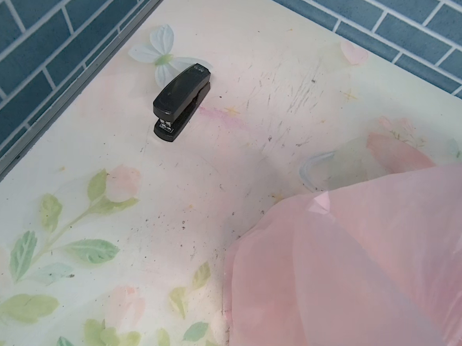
Q1. Need the black stapler near (178, 100)'s length. Measure in centimeters. Just the number.
A1. 10.8

